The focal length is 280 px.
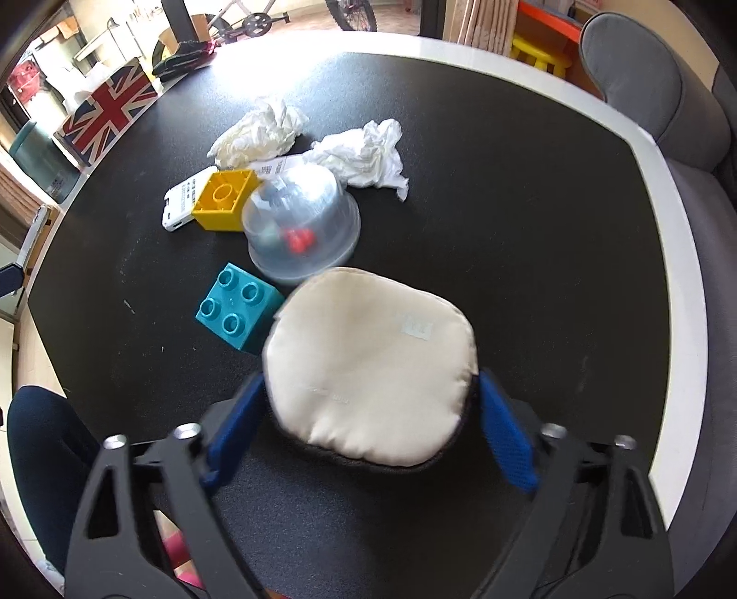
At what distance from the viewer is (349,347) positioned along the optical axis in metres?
0.106

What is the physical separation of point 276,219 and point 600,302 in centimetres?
18.0

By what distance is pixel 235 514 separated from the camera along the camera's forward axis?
9.9 cm

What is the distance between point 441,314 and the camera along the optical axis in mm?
111

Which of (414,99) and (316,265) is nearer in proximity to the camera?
(316,265)

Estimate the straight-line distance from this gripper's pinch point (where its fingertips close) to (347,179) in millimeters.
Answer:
102

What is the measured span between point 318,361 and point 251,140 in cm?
13.2

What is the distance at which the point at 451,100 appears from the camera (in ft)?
0.621

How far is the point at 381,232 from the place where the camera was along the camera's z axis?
145 millimetres

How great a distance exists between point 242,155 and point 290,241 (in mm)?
79

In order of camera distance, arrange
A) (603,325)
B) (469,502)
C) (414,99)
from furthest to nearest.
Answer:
(414,99) > (603,325) > (469,502)

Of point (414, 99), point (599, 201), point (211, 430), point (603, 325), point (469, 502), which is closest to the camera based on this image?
point (211, 430)

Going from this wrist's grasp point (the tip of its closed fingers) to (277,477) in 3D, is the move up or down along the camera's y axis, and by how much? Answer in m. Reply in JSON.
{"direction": "down", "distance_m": 0.045}

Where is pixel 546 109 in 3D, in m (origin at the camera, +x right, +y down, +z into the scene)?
(0.174, -0.184, 0.188)

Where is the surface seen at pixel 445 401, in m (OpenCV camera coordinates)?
(0.028, 0.037, 0.095)

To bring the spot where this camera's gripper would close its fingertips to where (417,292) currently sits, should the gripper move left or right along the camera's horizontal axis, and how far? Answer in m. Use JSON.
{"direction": "right", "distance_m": 0.020}

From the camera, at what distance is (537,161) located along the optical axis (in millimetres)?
161

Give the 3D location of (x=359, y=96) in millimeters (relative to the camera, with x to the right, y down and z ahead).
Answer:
(-7, -171, 195)

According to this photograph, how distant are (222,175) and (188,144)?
0.396ft

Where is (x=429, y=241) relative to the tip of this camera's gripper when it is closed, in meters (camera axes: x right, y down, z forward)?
(0.031, -0.066, 0.013)

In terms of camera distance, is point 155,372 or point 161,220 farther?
point 161,220

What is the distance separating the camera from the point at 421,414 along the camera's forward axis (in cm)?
9.3

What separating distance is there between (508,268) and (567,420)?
85 millimetres

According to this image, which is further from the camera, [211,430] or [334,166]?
[334,166]

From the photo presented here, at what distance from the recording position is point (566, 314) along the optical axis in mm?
124

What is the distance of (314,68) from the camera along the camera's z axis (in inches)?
8.90

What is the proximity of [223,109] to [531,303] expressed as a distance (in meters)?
0.311
